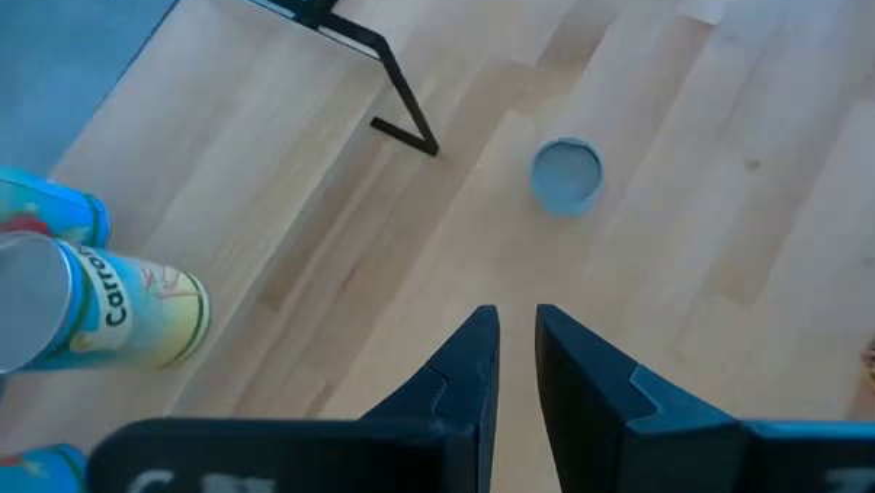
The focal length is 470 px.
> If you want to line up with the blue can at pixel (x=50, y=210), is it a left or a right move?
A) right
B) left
B
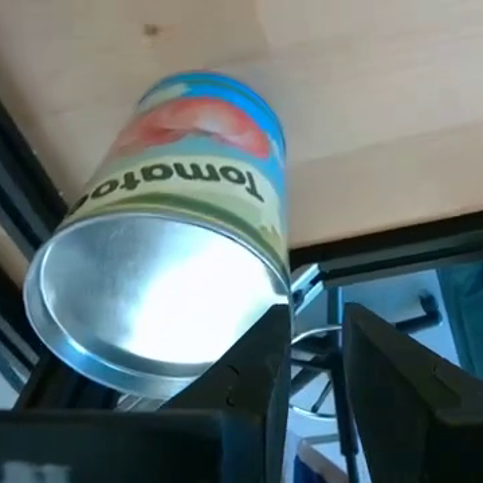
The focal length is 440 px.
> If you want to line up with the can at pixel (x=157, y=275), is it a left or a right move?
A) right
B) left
B
